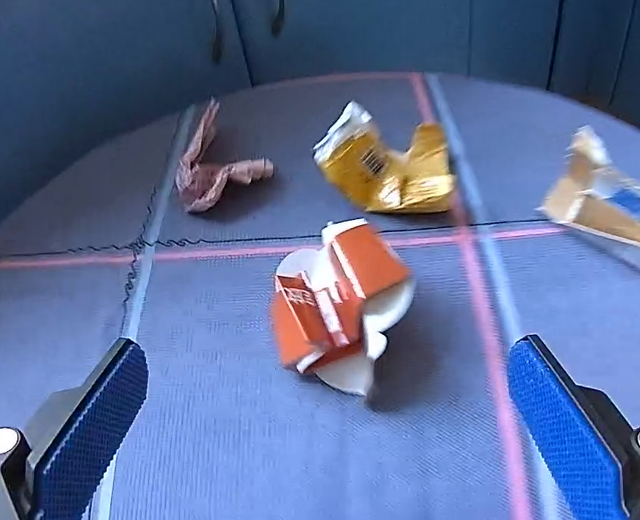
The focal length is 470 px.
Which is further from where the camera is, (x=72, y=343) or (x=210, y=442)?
(x=72, y=343)

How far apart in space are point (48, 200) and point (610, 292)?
33.9 cm

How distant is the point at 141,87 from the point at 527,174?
0.959 ft

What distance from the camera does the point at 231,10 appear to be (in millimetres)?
352

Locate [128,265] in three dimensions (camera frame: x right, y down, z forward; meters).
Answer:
(-0.102, 0.004, 0.235)

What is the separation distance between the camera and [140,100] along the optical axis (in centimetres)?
34.3

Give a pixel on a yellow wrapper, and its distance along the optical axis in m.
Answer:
(385,171), 0.235 m

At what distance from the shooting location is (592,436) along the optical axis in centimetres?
7.0

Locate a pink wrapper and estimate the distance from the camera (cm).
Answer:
(215, 171), 24.9 cm

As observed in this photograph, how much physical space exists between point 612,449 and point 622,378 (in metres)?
0.128

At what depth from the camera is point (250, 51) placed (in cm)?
39.2

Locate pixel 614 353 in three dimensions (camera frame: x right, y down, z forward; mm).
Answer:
(128, 44, 173)

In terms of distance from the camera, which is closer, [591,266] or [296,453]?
[296,453]

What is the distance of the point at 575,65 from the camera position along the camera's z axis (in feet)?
3.215

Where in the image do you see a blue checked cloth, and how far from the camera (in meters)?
(253, 492), 0.161 meters

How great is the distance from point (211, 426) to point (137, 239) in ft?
0.387

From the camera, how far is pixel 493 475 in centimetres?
15.3

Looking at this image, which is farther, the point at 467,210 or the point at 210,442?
the point at 467,210

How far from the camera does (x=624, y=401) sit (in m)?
0.159

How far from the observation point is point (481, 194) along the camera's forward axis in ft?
0.775
